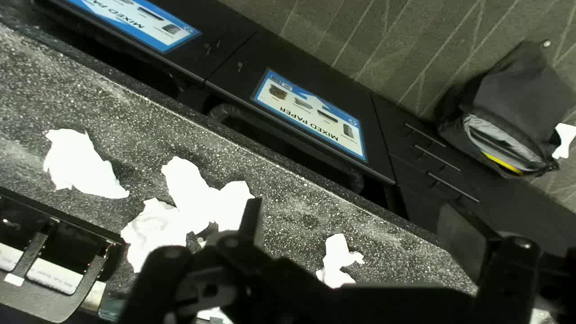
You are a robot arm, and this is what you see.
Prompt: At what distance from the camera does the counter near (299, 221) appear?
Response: 573 millimetres

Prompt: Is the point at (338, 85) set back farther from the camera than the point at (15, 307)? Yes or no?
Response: yes

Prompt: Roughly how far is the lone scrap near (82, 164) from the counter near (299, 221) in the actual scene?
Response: 380 millimetres

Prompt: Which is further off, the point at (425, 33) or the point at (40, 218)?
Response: the point at (425, 33)

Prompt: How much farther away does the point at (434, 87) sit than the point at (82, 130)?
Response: 749 millimetres

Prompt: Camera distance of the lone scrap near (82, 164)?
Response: 556 millimetres

